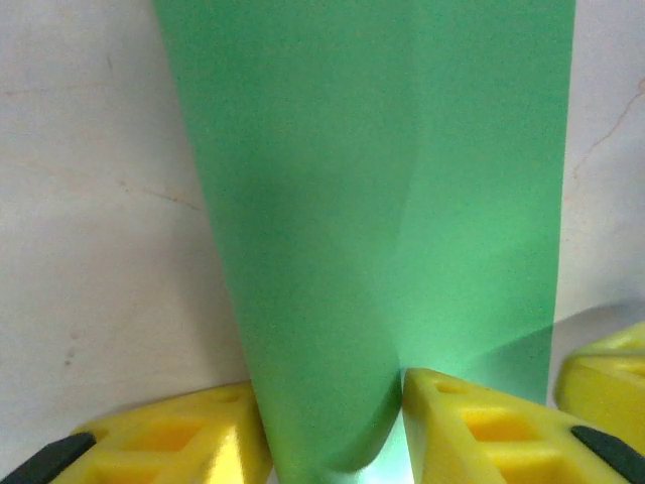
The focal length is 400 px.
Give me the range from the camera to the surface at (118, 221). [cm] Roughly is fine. It's roughly 7 cm from the lens.
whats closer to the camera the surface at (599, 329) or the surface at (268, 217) The surface at (268, 217), by the look of it.
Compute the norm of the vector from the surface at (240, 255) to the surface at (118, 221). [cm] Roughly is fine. I get 2 cm.
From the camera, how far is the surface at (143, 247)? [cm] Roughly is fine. About 7 cm.
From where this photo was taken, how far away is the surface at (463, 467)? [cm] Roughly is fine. 6 cm or so.
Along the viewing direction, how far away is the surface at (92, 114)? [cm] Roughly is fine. The camera is 6 cm from the surface at (92, 114).
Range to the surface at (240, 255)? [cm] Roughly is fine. 7 cm from the camera.
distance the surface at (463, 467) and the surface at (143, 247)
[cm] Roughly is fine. Around 6 cm.
